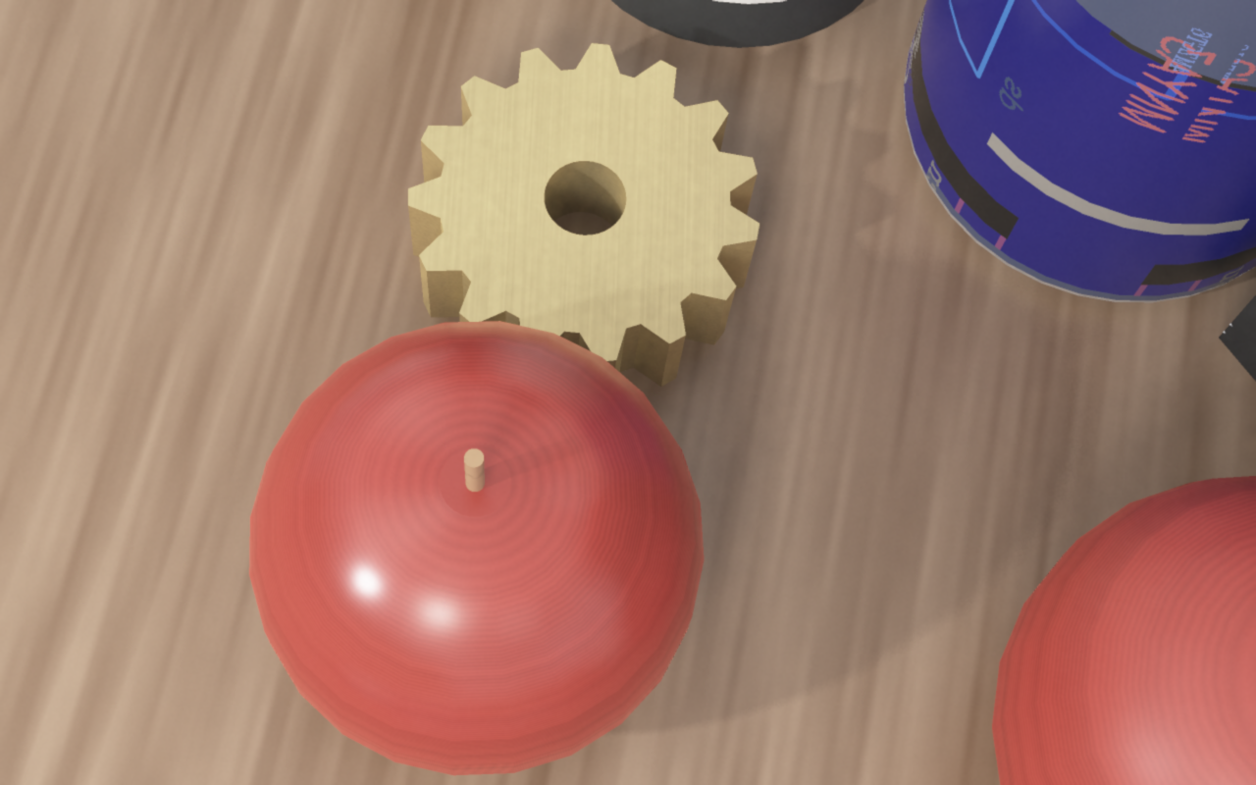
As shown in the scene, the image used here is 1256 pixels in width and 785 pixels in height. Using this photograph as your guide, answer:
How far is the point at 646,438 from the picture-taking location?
28.1cm

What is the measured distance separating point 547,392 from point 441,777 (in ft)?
0.237

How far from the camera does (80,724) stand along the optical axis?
313 millimetres

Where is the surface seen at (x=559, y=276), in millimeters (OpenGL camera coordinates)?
(-11, 18, -322)

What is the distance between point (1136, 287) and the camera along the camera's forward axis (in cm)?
33.7

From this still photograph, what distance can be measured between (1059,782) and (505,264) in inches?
4.63

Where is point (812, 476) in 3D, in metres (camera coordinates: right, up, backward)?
(0.030, -0.014, -0.333)

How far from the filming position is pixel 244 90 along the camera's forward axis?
0.352 meters

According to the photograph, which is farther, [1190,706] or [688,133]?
[688,133]

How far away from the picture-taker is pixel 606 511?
10.66 inches

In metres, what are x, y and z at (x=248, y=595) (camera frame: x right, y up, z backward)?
(-0.060, -0.032, -0.321)

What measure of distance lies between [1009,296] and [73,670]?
165mm

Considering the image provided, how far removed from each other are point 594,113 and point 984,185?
65 mm

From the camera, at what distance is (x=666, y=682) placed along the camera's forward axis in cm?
32.0

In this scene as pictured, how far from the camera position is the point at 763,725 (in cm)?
31.9

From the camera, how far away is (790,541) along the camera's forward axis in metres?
0.329

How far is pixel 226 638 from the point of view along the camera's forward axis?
1.045 ft

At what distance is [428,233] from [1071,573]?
0.118 metres

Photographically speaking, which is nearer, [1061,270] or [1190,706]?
[1190,706]

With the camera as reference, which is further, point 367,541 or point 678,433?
point 678,433

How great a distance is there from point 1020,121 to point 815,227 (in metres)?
0.050
